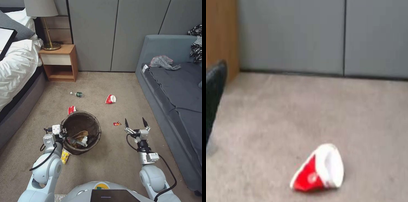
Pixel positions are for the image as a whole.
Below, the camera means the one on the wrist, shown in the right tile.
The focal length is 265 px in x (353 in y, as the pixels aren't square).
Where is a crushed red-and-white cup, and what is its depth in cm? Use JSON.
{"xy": [319, 175], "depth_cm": 65.9}
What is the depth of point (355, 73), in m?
1.356
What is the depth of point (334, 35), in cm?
131.4
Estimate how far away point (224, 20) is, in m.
1.193
